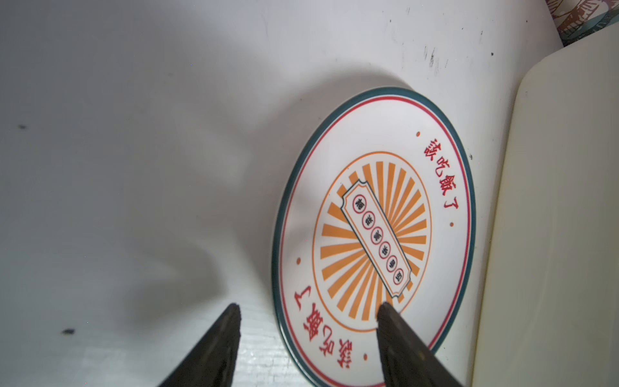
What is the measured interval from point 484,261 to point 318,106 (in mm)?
237

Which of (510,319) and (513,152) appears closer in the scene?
(510,319)

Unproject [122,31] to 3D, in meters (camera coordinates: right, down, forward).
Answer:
(-0.070, -0.055, 0.082)

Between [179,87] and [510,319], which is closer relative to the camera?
[179,87]

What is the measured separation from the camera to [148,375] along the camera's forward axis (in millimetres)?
91

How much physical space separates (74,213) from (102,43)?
0.058m

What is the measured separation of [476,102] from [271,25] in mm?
205

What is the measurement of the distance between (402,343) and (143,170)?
113 millimetres

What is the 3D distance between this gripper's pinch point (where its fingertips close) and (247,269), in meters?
0.036

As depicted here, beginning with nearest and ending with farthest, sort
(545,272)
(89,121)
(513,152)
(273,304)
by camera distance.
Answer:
(89,121) → (273,304) → (545,272) → (513,152)

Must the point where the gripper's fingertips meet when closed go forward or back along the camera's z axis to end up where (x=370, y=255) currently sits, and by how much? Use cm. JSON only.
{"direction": "forward", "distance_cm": 5.2}

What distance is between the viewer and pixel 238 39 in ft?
0.337

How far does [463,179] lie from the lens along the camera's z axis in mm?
191

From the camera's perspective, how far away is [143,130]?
87 mm

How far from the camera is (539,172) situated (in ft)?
0.662

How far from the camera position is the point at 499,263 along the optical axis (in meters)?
0.213

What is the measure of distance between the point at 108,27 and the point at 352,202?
13.2 centimetres

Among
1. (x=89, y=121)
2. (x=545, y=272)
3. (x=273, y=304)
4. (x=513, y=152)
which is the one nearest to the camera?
(x=89, y=121)

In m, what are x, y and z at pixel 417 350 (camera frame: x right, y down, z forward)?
(0.034, 0.047, 0.068)

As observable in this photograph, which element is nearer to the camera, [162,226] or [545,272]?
[162,226]

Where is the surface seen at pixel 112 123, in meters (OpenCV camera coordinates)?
(-0.074, -0.023, 0.082)

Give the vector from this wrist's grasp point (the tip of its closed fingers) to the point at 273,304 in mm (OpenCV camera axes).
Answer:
(-16, 1, 11)

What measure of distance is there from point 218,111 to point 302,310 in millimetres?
102

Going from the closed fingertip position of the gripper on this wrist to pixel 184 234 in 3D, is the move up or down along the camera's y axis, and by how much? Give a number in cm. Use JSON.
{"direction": "up", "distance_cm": 3.2}

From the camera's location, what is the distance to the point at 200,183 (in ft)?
0.320

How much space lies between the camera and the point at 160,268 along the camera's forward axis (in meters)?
0.092

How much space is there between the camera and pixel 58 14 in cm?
7.4
